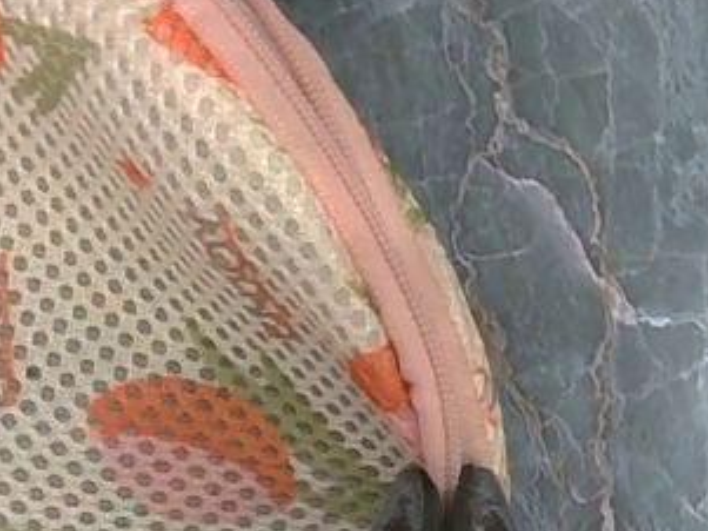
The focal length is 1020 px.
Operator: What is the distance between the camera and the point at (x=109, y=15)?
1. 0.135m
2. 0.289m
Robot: 1
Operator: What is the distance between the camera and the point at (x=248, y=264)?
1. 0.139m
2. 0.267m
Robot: 1
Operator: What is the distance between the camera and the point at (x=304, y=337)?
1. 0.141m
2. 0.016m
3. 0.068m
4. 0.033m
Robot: 1
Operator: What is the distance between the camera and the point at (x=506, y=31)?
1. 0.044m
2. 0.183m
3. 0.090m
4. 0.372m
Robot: 2
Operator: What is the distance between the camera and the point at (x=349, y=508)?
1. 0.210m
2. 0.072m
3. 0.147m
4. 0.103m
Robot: 3
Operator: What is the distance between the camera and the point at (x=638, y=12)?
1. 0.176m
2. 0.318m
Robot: 1
